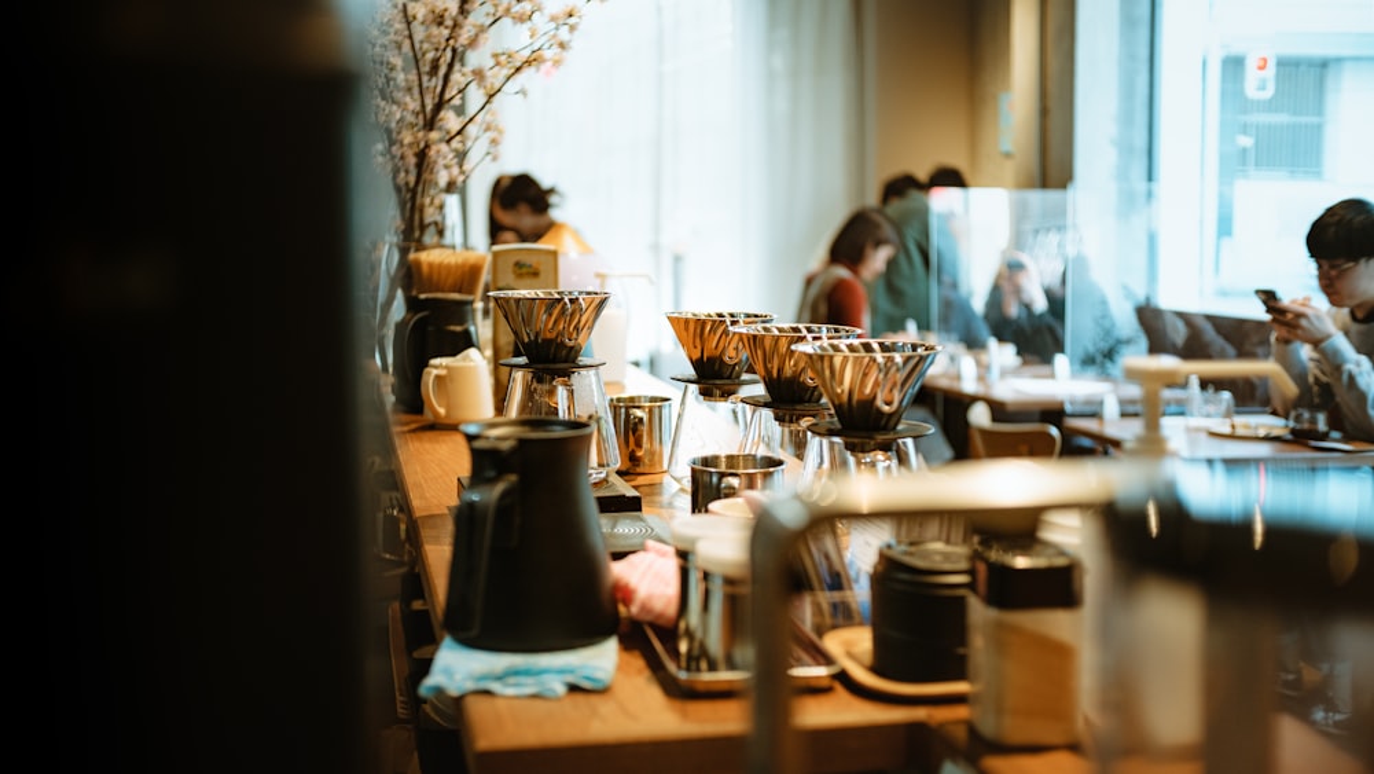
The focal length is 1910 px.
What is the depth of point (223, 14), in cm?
88.9
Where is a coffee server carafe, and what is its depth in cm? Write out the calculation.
Location: (529, 540)
Edges: (526, 417), (532, 650)
Size in pixels = √((532 − 526)² + (650 − 417)²) = 233 px
Real size ≈ 18.0 cm
Distance = focal length × real size / size in pixels = 1910 × 18.0 / 233 = 147.6 cm
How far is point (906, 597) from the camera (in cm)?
139.2
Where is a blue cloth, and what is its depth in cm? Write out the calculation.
Location: (520, 670)
Edges: (425, 675), (614, 666)
Size in pixels = √((614 − 425)² + (675 − 666)²) = 189 px
Real size ≈ 14.4 cm
Distance = focal length × real size / size in pixels = 1910 × 14.4 / 189 = 145.5 cm
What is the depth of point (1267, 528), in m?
1.081
